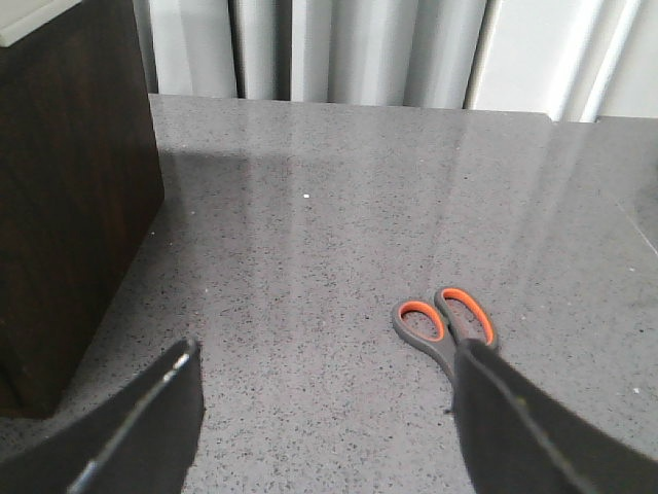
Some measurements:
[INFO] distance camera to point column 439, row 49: 0.704 m.
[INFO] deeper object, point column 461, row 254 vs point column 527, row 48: Point column 527, row 48.
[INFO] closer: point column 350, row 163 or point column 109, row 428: Point column 109, row 428.
